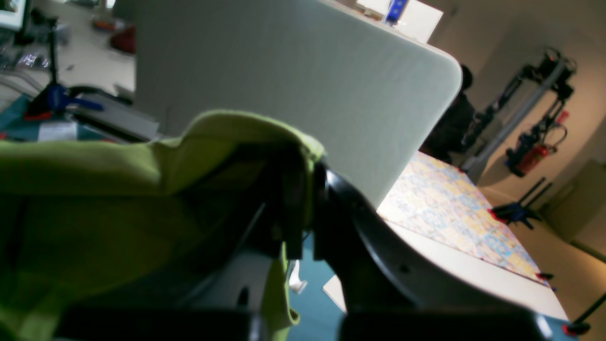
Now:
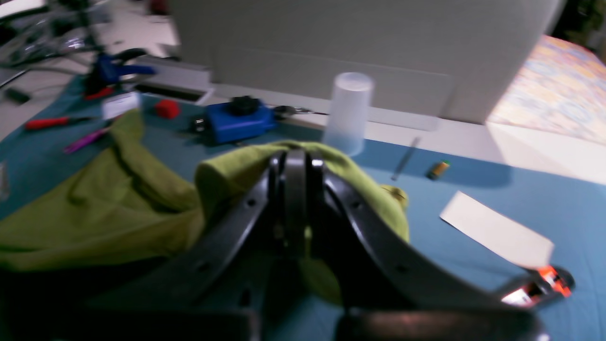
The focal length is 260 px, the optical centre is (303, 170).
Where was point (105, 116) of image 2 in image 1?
[39, 140]
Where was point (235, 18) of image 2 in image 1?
[194, 92]
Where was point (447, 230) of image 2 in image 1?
[321, 297]
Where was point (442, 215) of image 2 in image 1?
[324, 286]
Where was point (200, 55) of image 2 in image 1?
[154, 108]
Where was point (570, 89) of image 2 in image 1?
[433, 201]
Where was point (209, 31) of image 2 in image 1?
[169, 94]
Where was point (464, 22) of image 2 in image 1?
[359, 145]
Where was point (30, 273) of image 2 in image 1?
out of view
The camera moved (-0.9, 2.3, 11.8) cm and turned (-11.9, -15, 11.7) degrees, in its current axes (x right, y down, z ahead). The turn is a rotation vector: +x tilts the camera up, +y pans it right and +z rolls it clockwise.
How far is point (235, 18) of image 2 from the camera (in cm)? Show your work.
Same point in image 1: (194, 92)
Lens distortion: small
Corrected for the turn = (194, 92) rotated by (11.9, 15, -11.7) degrees = (244, 55)
Disparity in y = 55 - 18 = 37 px
Pixels from centre = 55 - 170 = -115 px
Depth = (focal length * move down - pixels from centre * move ahead) / disparity = (260 * 2.3 - (-115) * 11.8) / 37 = (598 - (-1357)) / 37 = 1955 / 37 = 52.8 cm
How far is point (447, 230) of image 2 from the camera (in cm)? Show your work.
Same point in image 1: (321, 297)
Lens distortion: small
Corrected for the turn = (321, 297) rotated by (11.9, 15, -11.7) degrees = (408, 228)
Disparity in x = 408 - 447 = -39 px
Pixels from centre = 408 - 303 = 105 px
Depth = (focal length * move right - pixels from centre * move ahead) / disparity = (260 * (-0.9) - 105 * 11.8) / (-39) = (-234 - 1239) / (-39) = -1473 / (-39) = 37.8 cm
